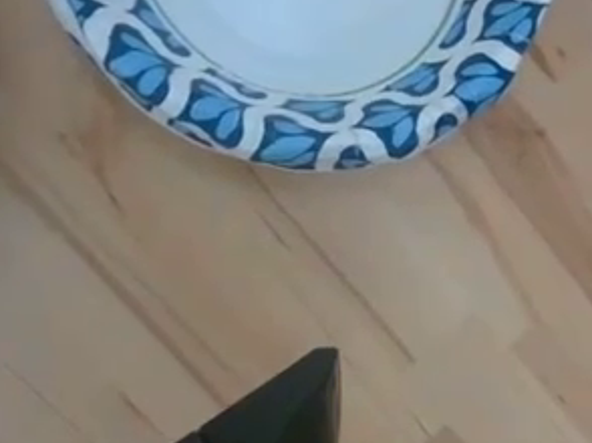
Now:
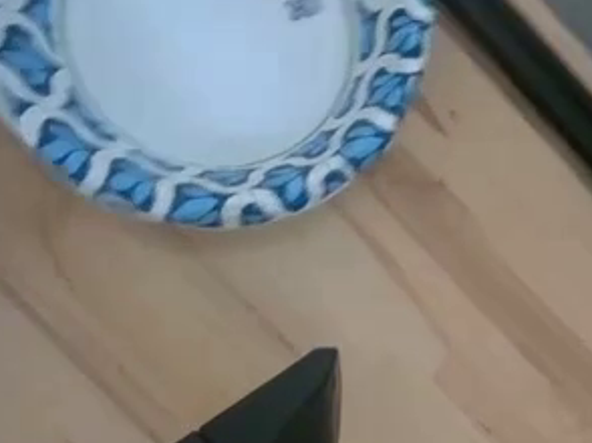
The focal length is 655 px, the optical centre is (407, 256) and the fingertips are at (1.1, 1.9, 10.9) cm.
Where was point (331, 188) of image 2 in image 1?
[439, 133]
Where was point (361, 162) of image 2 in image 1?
[477, 106]
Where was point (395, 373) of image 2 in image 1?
[475, 339]
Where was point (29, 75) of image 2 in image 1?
out of view
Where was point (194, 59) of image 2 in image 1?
out of view
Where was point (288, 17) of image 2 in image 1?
out of view
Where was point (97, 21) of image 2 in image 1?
out of view
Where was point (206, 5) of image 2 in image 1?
out of view
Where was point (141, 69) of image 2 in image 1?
out of view
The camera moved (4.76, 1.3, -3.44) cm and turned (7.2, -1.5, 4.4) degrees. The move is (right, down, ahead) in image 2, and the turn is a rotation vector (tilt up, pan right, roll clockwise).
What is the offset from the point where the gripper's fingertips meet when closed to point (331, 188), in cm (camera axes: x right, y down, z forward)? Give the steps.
Same point in image 1: (439, 133)
Lens distortion: small
With the camera's turn undone = (439, 133) rotated by (-7.2, 1.5, -4.4) degrees = (449, 214)
Shift in x = 449 - 331 = 118 px
Pixels from centre = 449 - 407 = 42 px
Depth = (focal length * move right - pixels from centre * move ahead) / shift = (655 * 4.76 - 42 * (-3.44)) / 118 = (3117.8 - (-144.48)) / 118 = 3262.28 / 118 = 27.6 cm
Right of the camera = (x - centre x) * depth / focal length = (331 - 407) * 27.6 / 655 = -3.2 cm
Down from the camera = (y - centre y) * depth / focal length = (188 - 256) * 27.6 / 655 = -2.9 cm
From the fingertips = (right, down, depth) - fingertips = (-3.2, -2.9, 27.6) - (1.1, 1.9, 10.9) = (-4.3, -4.8, 16.7) cm
Would the fingertips close on that exact spot? no
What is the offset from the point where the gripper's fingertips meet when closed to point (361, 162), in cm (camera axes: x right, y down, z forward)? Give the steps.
Same point in image 1: (477, 106)
Lens distortion: small
With the camera's turn undone = (477, 106) rotated by (-7.2, 1.5, -4.4) degrees = (484, 185)
Shift in x = 484 - 361 = 123 px
Pixels from centre = 484 - 407 = 77 px
Depth = (focal length * move right - pixels from centre * move ahead) / shift = (655 * 4.76 - 77 * (-3.44)) / 123 = (3117.8 - (-264.88)) / 123 = 3382.68 / 123 = 27.5 cm
Right of the camera = (x - centre x) * depth / focal length = (361 - 407) * 27.5 / 655 = -1.9 cm
Down from the camera = (y - centre y) * depth / focal length = (162 - 256) * 27.5 / 655 = -3.9 cm
From the fingertips = (right, down, depth) - fingertips = (-1.9, -3.9, 27.5) - (1.1, 1.9, 10.9) = (-3.0, -5.8, 16.6) cm
Would the fingertips close on that exact spot? no
